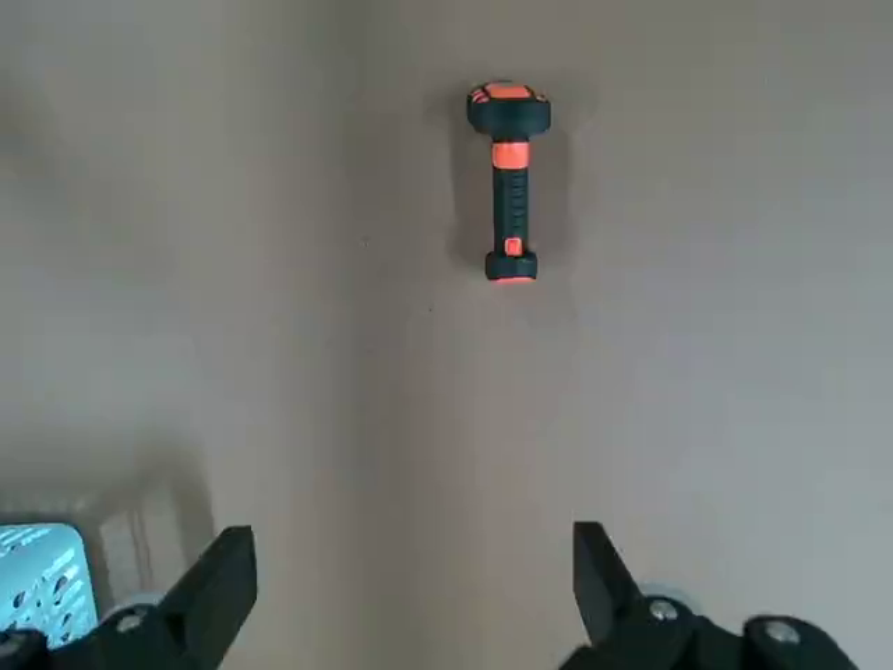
### How far are the tips of the gripper jaws from the black-and-orange barcode scanner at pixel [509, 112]?
about 38.8 cm

